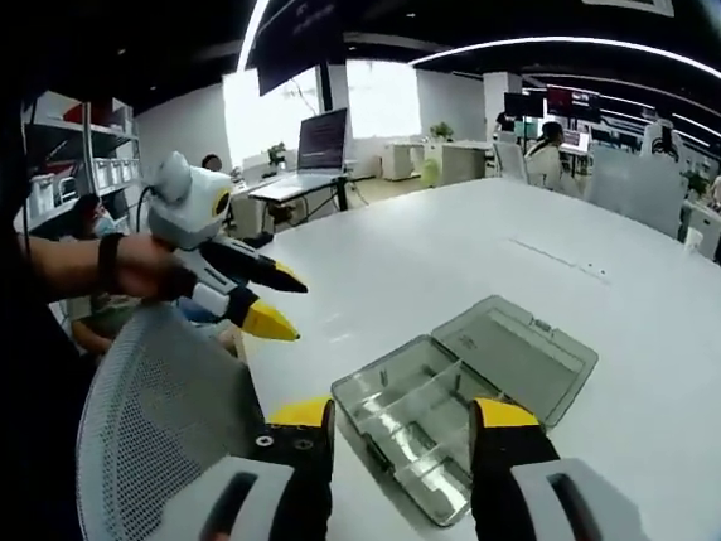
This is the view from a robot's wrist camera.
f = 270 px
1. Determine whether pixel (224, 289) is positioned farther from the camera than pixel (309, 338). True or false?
false
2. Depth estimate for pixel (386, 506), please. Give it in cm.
approx. 15.6 cm
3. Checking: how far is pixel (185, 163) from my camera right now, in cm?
approx. 17.7 cm
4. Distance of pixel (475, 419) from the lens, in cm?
approx. 8.0 cm
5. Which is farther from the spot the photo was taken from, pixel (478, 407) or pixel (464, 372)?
pixel (464, 372)
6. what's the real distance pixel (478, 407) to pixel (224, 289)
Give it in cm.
approx. 20.3 cm
